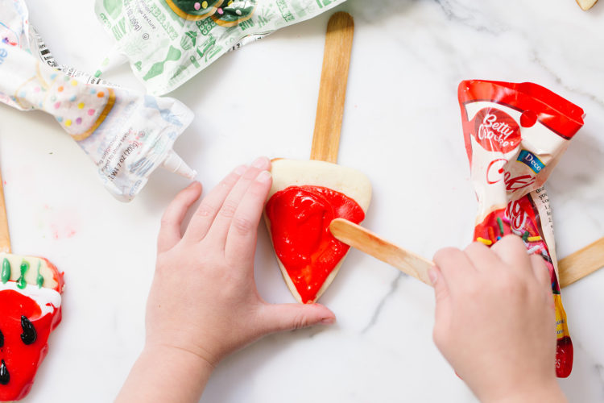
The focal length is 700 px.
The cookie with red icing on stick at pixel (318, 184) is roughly 6.5 centimeters across.
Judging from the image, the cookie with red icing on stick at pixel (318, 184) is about 19.2 centimeters long.
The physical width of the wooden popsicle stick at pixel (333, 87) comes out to 1.8 centimeters.
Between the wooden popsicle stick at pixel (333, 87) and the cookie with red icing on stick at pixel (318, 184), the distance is 6.9 centimeters.
